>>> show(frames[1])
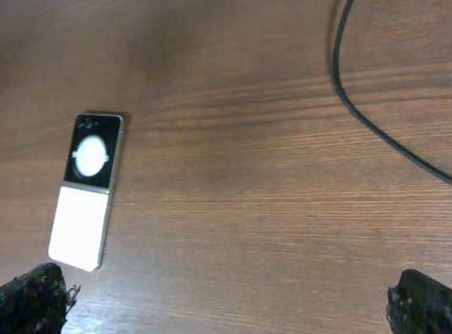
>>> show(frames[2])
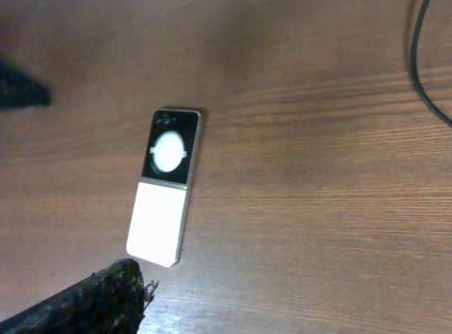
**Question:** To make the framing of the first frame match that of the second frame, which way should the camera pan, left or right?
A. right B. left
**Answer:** B

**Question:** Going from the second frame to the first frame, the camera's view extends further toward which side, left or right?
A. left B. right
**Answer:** B

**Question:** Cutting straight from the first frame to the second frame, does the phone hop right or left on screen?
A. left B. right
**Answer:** B

